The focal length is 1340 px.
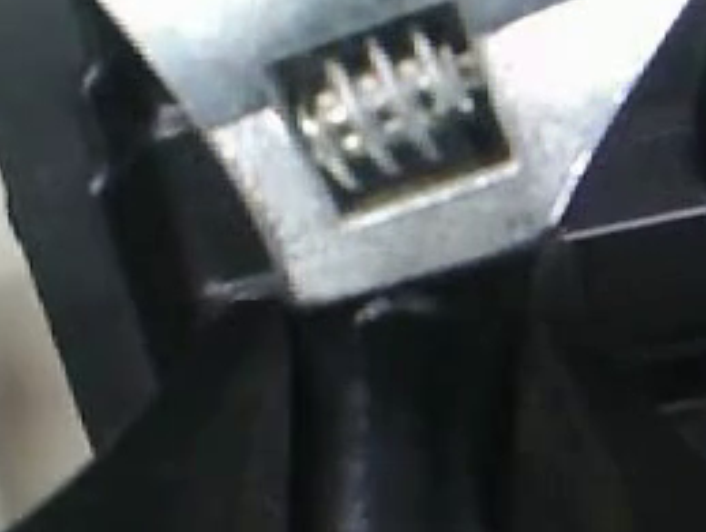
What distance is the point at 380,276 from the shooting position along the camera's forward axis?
0.12 meters

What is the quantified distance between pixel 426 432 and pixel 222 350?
0.02 m

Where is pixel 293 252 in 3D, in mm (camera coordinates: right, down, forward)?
(-5, -1, 115)

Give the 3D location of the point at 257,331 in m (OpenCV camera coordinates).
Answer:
(-0.008, 0.005, 0.110)

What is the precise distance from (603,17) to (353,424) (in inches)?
1.55

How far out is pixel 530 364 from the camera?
4.30 inches

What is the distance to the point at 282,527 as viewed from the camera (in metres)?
0.11

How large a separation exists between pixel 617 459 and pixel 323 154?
3.7 centimetres

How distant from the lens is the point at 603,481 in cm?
9.0

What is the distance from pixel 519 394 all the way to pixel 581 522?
23mm

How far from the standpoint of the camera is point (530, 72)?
0.11 meters

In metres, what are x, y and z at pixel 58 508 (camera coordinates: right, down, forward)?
(-0.018, 0.014, 0.084)

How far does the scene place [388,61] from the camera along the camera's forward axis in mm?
112

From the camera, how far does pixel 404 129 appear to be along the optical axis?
0.372ft

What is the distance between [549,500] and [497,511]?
0.01 meters

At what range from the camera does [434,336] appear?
11.5 centimetres

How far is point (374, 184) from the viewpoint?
0.12m
